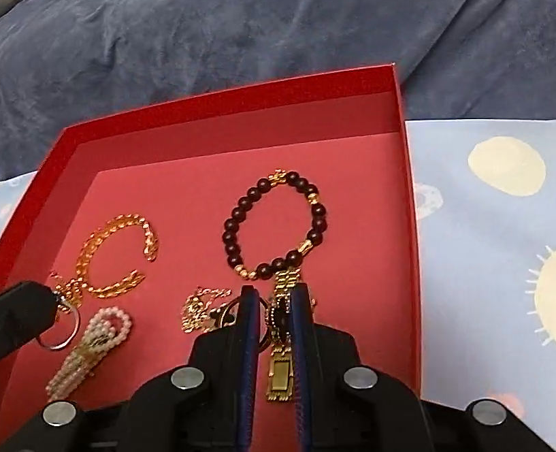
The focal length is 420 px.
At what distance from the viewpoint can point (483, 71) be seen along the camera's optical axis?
1.888 feet

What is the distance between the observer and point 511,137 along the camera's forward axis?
0.227 meters

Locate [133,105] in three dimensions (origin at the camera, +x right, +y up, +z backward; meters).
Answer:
(-0.284, 0.233, -0.764)

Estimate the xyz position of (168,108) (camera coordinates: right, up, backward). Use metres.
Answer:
(-0.071, 0.075, -0.258)

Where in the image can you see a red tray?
(403,182)

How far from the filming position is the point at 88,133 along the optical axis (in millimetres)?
284

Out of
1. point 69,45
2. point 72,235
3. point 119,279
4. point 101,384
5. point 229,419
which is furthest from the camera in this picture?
point 69,45

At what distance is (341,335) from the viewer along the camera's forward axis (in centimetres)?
9.9

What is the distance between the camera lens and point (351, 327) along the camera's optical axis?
0.186m

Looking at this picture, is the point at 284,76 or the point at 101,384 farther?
the point at 284,76

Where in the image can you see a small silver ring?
(56,337)

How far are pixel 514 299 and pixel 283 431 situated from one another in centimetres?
12.0

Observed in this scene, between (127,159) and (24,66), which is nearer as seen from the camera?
(127,159)

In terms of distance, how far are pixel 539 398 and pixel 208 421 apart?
14.6cm

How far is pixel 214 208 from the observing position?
256 millimetres

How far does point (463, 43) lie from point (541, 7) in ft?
0.494

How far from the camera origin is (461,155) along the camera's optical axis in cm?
23.0

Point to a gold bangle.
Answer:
(117, 254)

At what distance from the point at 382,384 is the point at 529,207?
0.553 ft

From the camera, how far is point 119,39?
2.201 ft

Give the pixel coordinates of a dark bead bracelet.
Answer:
(273,227)
